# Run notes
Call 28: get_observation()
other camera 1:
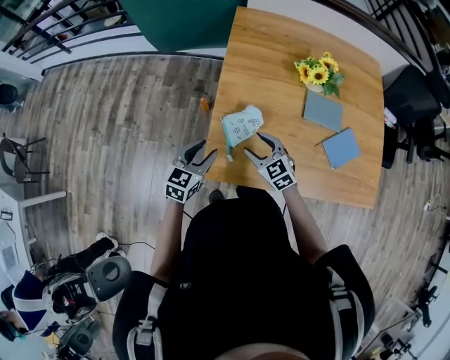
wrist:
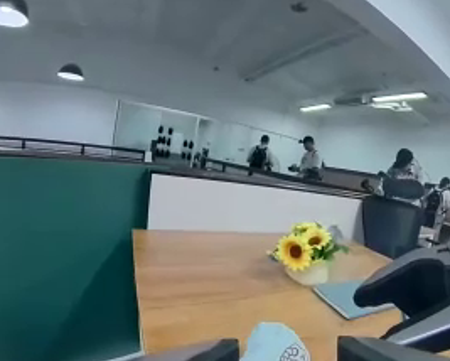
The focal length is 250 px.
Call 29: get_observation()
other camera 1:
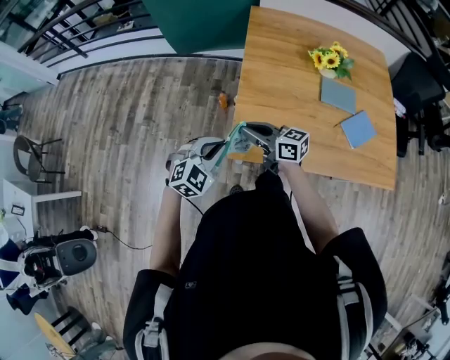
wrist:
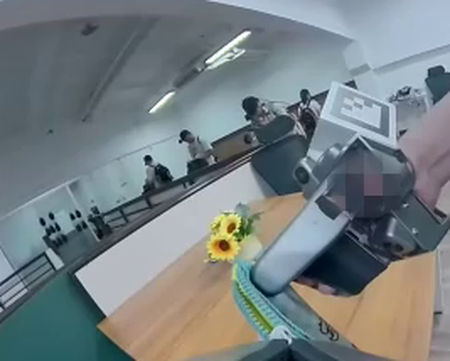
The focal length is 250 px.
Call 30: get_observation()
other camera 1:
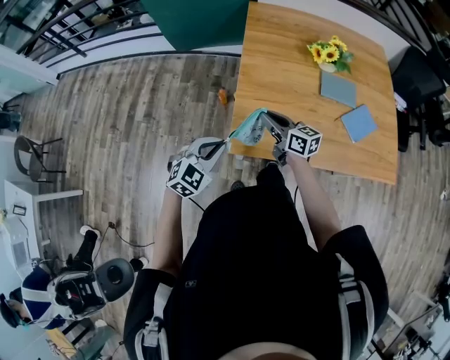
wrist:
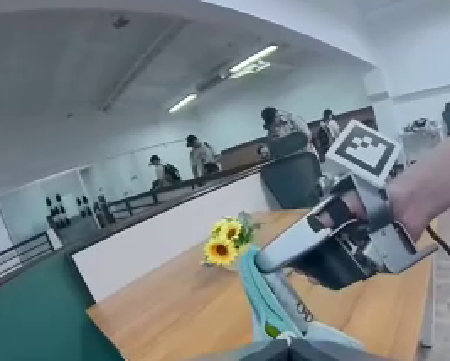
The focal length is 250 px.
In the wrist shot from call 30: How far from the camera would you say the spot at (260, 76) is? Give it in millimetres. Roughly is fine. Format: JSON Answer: {"result_mm": 5511}
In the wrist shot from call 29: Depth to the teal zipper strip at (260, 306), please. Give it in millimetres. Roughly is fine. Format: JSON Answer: {"result_mm": 146}
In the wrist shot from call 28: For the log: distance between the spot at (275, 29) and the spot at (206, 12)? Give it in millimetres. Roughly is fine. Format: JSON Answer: {"result_mm": 1099}
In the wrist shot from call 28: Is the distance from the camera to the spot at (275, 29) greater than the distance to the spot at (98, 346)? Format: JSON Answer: {"result": true}
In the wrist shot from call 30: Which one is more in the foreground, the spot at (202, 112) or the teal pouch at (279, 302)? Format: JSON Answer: {"result": "teal pouch at (279, 302)"}
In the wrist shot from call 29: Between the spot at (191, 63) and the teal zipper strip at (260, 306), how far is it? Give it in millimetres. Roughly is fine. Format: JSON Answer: {"result_mm": 5808}
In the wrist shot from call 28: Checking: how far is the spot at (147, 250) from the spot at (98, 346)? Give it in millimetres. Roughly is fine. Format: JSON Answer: {"result_mm": 620}
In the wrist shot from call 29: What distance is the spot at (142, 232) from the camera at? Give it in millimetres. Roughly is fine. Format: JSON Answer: {"result_mm": 1066}
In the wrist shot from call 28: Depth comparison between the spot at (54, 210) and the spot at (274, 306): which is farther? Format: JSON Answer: {"result": "spot at (54, 210)"}
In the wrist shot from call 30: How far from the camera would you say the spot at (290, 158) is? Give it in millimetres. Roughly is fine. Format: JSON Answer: {"result_mm": 1655}
